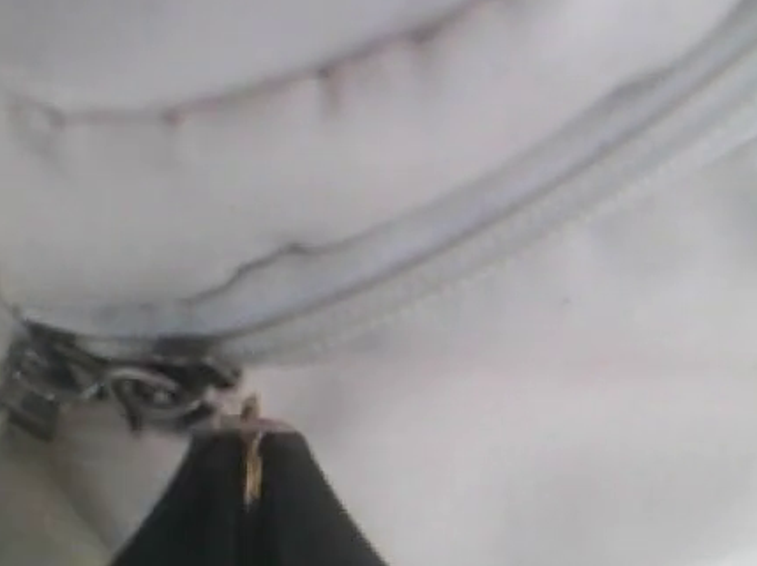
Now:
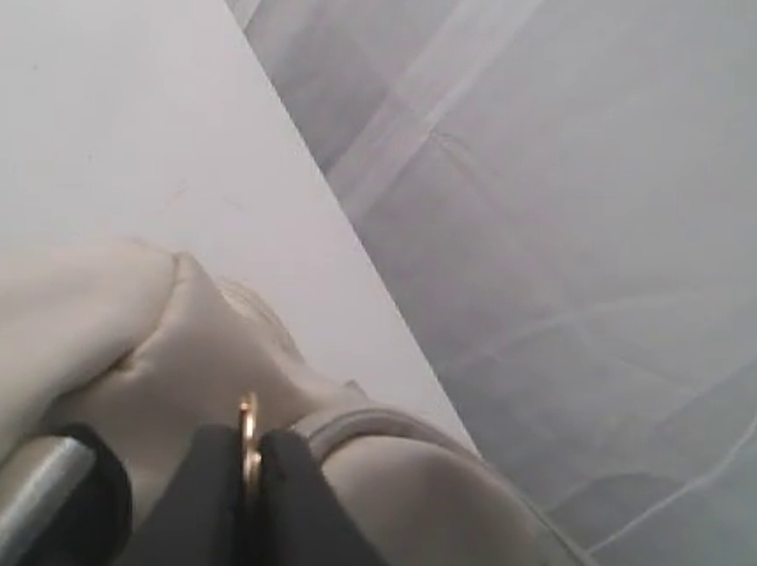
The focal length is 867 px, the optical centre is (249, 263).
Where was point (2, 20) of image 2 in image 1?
out of view
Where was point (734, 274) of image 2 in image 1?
out of view
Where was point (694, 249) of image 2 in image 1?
out of view
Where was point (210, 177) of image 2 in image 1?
out of view
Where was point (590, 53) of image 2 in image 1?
out of view
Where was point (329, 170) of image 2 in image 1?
out of view
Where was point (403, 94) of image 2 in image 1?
out of view
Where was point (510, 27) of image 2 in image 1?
out of view
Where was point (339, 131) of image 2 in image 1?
out of view
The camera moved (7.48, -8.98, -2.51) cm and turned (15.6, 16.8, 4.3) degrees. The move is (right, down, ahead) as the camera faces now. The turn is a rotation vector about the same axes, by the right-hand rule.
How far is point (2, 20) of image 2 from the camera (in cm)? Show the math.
Match in image 1: out of view, so can't triangulate
Depth ≈ 61.0 cm
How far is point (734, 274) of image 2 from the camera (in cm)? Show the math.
Match in image 1: out of view, so can't triangulate
Depth ≈ 55.0 cm
